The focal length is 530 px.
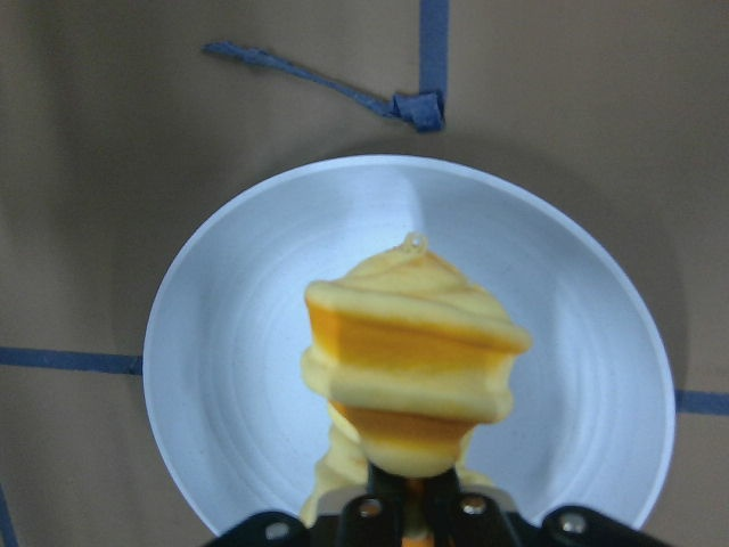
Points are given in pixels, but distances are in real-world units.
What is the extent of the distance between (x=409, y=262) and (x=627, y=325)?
0.311 feet

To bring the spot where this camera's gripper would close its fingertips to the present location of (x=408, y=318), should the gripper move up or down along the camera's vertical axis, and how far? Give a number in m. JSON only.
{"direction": "up", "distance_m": 0.048}

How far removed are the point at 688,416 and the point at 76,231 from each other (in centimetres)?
26.5

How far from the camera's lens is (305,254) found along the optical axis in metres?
0.209

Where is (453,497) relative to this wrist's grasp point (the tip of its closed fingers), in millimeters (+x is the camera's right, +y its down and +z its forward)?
(8, -8, -40)

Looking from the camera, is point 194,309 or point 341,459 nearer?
point 341,459

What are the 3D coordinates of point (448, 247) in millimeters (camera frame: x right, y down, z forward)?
(29, -8, 200)

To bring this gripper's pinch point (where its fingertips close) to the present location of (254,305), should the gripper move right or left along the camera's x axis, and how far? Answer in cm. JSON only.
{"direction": "left", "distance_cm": 6.0}

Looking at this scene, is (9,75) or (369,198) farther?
(9,75)

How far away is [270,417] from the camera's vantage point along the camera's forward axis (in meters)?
0.237

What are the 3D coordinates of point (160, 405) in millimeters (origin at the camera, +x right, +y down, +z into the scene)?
(-88, 56, 218)

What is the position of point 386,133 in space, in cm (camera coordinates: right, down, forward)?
(0.6, -5.0, 19.3)

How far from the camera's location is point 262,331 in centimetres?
22.4

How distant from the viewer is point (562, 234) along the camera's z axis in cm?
17.9

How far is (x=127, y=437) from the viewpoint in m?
0.262

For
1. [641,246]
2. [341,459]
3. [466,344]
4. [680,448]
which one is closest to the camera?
[466,344]

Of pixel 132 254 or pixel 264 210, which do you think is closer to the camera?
pixel 264 210

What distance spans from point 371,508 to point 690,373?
5.89 inches

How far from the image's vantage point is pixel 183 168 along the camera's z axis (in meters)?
0.212

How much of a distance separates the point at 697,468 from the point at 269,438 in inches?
7.09

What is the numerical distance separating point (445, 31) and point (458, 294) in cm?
9.9

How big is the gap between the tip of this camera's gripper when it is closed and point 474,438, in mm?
73

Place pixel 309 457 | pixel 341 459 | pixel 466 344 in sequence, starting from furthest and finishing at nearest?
pixel 309 457 → pixel 341 459 → pixel 466 344

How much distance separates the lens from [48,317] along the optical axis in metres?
0.248

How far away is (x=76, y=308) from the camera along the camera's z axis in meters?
0.243

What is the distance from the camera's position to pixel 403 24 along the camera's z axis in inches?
7.12

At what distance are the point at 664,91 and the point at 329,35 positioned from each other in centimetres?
11.5
